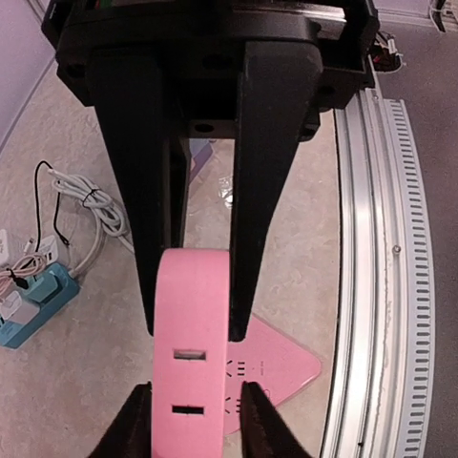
Looking from the camera, should the label 'the teal power strip is on the right of the pink block at (192, 301)' be rejected? yes
A speaker who always confuses left and right asks for 'the right one' of the pink block at (192, 301) and the teal power strip in this picture. Which do they actually want, the pink block at (192, 301) or the teal power strip? the teal power strip
A laser rangefinder at the camera fires one pulse that strikes both the teal power strip and the pink block at (192, 301). Does the reflection off the teal power strip come back later? yes
If a function returns true when its first argument is farther from the camera, does `check(the pink block at (192, 301), the teal power strip)` return true? no
